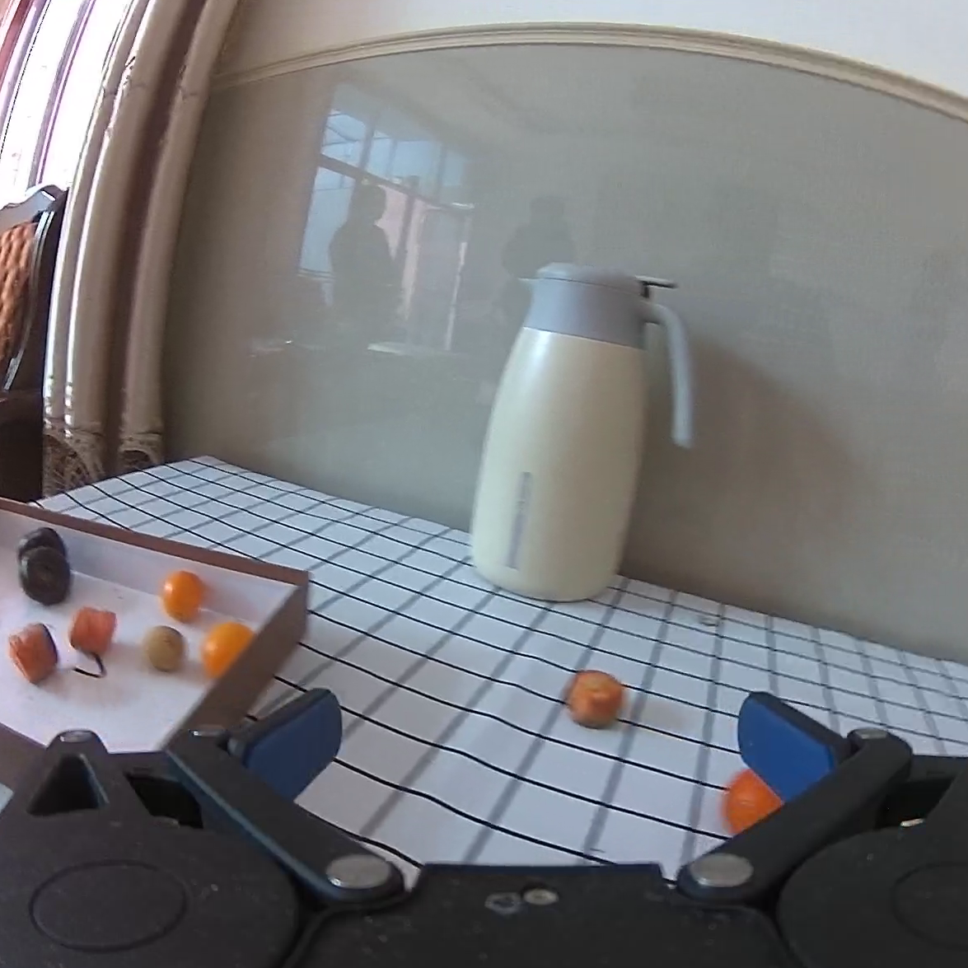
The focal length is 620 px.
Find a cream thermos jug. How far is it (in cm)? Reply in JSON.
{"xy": [554, 494], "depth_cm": 48.3}
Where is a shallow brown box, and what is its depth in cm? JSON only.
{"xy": [114, 580], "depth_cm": 38.1}
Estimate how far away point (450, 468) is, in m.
0.65
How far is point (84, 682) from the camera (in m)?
0.28
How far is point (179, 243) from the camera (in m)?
0.69
